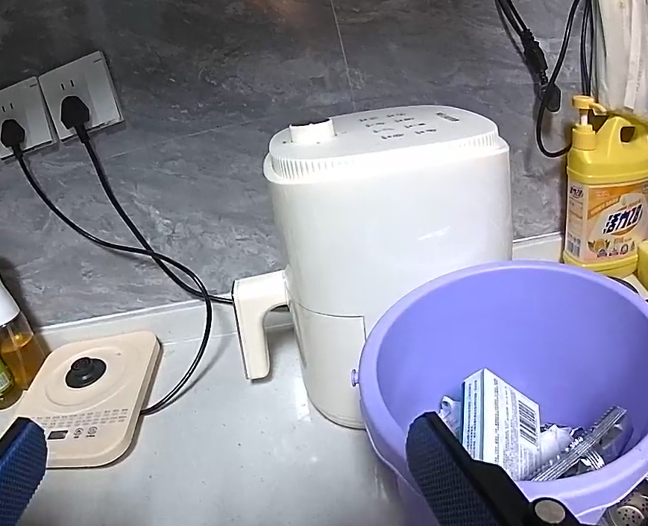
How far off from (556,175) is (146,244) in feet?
1.81

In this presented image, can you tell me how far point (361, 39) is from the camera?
0.47m

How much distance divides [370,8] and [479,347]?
0.37 m

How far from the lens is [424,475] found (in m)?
0.10

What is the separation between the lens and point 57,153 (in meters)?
0.47

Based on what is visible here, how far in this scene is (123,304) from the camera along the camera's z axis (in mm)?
574

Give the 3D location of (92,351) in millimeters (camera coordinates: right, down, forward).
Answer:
(-305, 118, 547)

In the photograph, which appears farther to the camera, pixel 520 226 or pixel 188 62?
pixel 520 226

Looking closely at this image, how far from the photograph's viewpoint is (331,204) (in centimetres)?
31.2

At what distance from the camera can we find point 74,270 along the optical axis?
54.3 cm

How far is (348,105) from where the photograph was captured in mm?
504

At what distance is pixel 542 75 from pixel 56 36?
574 millimetres

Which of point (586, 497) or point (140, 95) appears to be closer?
point (586, 497)

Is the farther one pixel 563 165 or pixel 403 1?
pixel 563 165

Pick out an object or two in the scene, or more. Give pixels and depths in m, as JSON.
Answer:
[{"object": "purple bucket", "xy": [523, 363], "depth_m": 0.332}]

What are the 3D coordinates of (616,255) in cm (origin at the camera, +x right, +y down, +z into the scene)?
(40.3, -1.5, 53.2)

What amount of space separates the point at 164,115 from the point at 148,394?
1.073 ft

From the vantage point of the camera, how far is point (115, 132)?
0.48 metres
